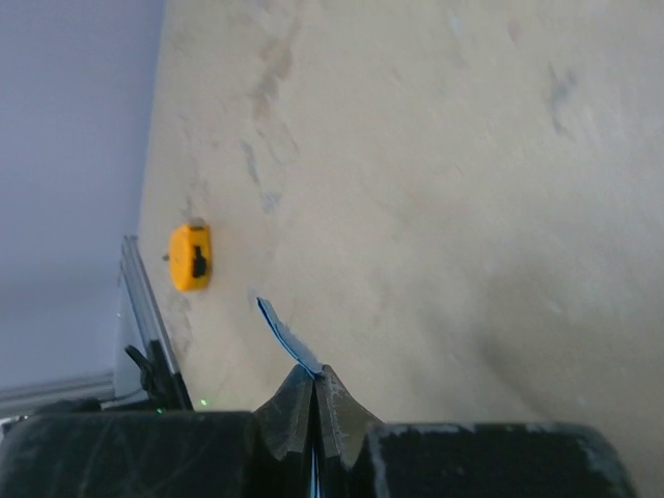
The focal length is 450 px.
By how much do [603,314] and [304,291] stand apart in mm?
161

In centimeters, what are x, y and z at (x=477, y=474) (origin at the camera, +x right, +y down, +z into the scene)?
(1.3, 2.0, 3.9)

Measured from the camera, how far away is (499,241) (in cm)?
15.4

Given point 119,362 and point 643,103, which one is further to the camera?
point 119,362

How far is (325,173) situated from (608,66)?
0.457 ft

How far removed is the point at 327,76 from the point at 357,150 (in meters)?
0.050

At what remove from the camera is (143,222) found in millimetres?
591

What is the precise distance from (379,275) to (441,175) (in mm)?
55

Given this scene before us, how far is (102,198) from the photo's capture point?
59.7 centimetres

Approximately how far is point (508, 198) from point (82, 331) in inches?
28.83

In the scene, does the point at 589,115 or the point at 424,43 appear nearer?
the point at 589,115

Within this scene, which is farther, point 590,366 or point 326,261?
point 326,261

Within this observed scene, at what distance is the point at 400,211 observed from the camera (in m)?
0.193

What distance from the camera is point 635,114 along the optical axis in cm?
12.0

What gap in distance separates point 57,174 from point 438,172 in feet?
1.775

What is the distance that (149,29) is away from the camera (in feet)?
1.662

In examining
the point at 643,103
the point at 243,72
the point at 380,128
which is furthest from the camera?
the point at 243,72

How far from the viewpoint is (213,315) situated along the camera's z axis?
38.0 centimetres

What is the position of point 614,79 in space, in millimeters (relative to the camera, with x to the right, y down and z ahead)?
(77, -46, 124)

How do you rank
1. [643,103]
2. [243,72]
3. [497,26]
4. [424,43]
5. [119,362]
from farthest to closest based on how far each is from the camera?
1. [119,362]
2. [243,72]
3. [424,43]
4. [497,26]
5. [643,103]

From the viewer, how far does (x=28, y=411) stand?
690mm

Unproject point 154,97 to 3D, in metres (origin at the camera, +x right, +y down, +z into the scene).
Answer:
(-0.222, -0.189, 0.554)

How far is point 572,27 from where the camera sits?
13.3 centimetres
